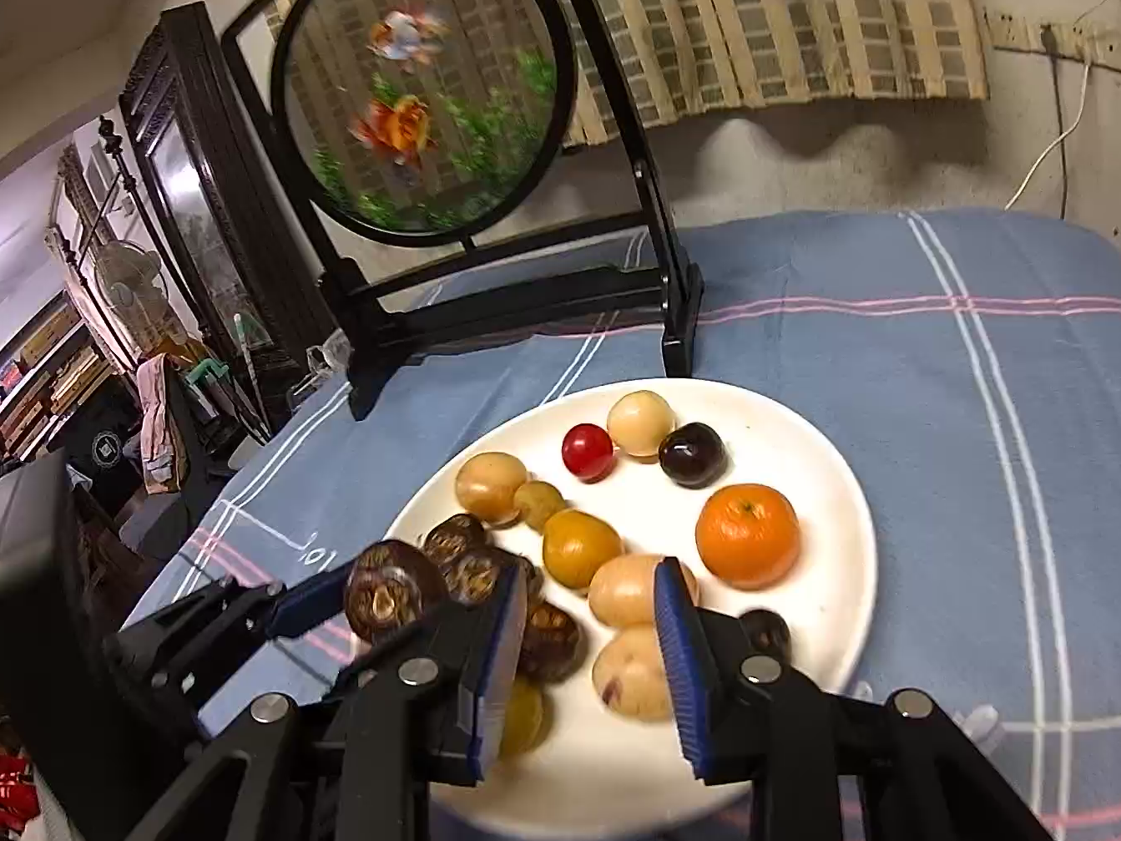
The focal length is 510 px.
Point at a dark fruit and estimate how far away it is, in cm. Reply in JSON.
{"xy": [693, 458], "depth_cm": 26.1}
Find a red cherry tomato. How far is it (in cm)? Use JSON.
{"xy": [587, 446], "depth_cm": 29.3}
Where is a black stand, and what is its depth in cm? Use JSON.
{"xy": [382, 336], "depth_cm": 52.4}
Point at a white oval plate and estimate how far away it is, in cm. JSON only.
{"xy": [605, 777], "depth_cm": 17.1}
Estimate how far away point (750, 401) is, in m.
0.267
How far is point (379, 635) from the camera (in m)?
0.163
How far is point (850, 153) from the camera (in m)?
0.759
